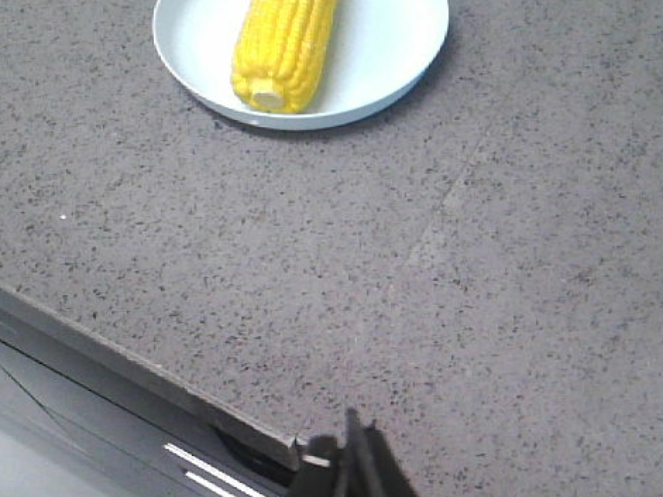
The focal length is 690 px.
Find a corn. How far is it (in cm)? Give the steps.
Position in the image: (280, 48)
Endpoints: (241, 29), (324, 48)
Span in the image = √((324 − 241)² + (48 − 29)²) = 85 px
Real span ≈ 4.7 cm
Distance = focal length × real span ÷ span in the image = 690 × 4.7 ÷ 85 = 38.2 cm
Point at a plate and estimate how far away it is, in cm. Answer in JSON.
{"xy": [390, 31], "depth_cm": 44.9}
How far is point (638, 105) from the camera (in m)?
0.416
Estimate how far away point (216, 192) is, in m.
0.387
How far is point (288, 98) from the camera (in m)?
0.389
